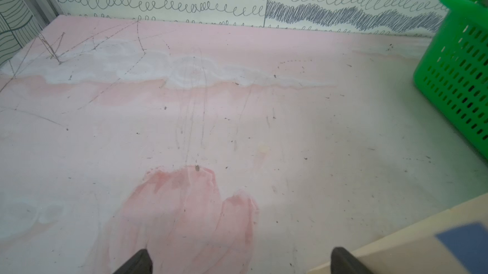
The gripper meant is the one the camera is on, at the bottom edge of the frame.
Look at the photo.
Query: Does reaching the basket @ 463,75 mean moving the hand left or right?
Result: right
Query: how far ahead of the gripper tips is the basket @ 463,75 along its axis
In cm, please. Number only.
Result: 15.2
